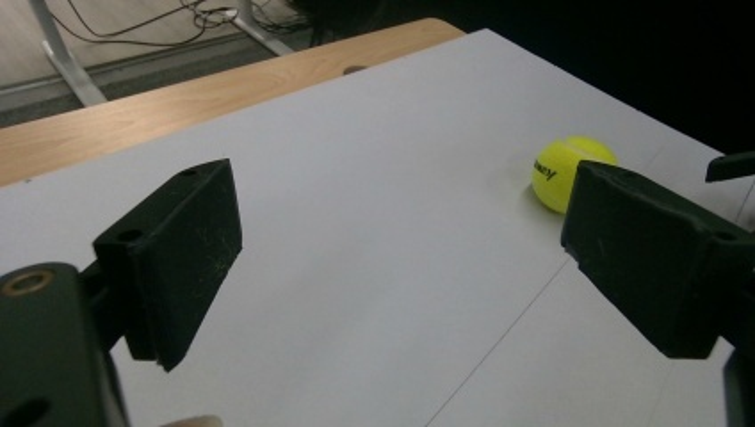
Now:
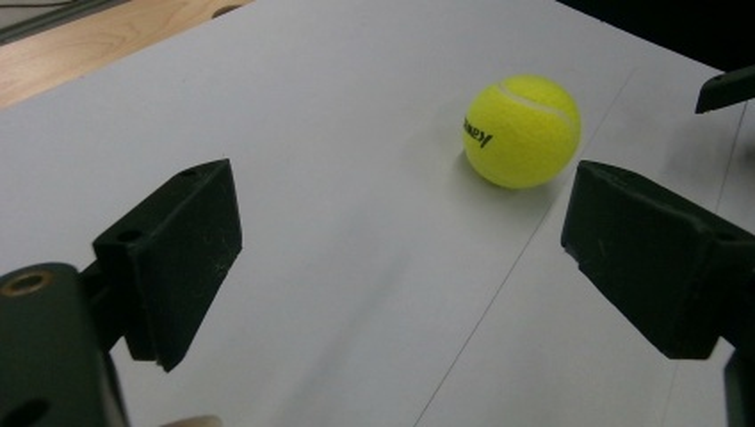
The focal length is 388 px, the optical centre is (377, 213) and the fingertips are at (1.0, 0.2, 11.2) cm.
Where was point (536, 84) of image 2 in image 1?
[590, 142]
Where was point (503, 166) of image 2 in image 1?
[561, 194]
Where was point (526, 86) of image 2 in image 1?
[582, 142]
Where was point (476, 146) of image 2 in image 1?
[542, 179]
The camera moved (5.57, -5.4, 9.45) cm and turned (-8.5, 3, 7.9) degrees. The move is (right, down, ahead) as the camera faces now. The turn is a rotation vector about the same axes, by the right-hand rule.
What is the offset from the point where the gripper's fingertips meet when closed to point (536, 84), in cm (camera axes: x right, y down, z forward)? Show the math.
In image 1: (590, 142)
Lens distortion: small
With the camera's turn undone = (590, 142) rotated by (8.5, -3, -7.9) degrees = (557, 55)
Disparity in y = 55 - 84 = -29 px
Pixels from centre = 55 - 213 = -158 px
Depth = (focal length * move down - pixels from centre * move ahead) / disparity = (388 * (-5.4) - (-158) * 9.45) / (-29) = (-2095.2 - (-1493.1)) / (-29) = -602.1 / (-29) = 20.8 cm
Right of the camera = (x - centre x) * depth / focal length = (536 - 377) * 20.8 / 388 = 8.5 cm
Down from the camera = (y - centre y) * depth / focal length = (84 - 213) * 20.8 / 388 = -6.9 cm
From the fingertips = (right, down, depth) - fingertips = (8.5, -6.9, 20.8) - (1.0, 0.2, 11.2) = (7.5, -7.1, 9.6) cm
Would closing now pinch that exact spot? no
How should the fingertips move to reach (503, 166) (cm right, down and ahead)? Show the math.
In image 1: (561, 194)
Lens distortion: small
With the camera's turn undone = (561, 194) rotated by (8.5, -3, -7.9) degrees = (532, 113)
Disparity in y = 113 - 166 = -53 px
Pixels from centre = 113 - 213 = -100 px
Depth = (focal length * move down - pixels from centre * move ahead) / disparity = (388 * (-5.4) - (-100) * 9.45) / (-53) = (-2095.2 - (-945)) / (-53) = -1150.2 / (-53) = 21.7 cm
Right of the camera = (x - centre x) * depth / focal length = (503 - 377) * 21.7 / 388 = 7.0 cm
Down from the camera = (y - centre y) * depth / focal length = (166 - 213) * 21.7 / 388 = -2.6 cm
From the fingertips = (right, down, depth) - fingertips = (7.0, -2.6, 21.7) - (1.0, 0.2, 11.2) = (6.0, -2.8, 10.5) cm
Would closing now pinch that exact spot? no
